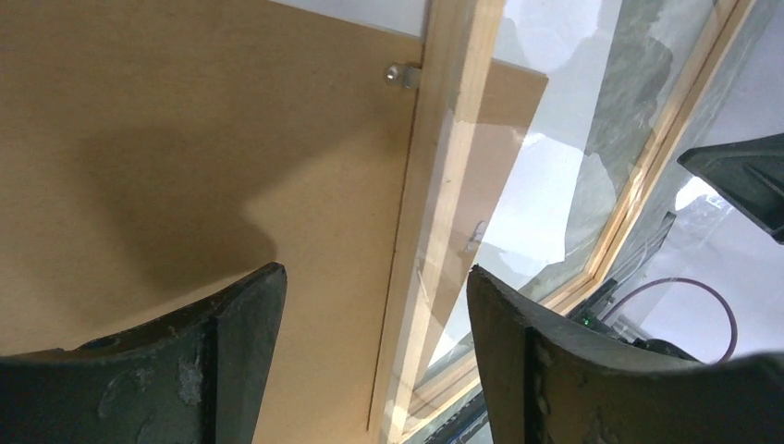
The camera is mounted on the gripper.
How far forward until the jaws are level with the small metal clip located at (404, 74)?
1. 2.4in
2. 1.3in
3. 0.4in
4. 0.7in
1
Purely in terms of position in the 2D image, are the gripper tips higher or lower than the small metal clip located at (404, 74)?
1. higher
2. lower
2
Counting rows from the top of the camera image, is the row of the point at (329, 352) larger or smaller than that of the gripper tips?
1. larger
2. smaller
1
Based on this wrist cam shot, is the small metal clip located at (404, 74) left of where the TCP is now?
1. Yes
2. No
2
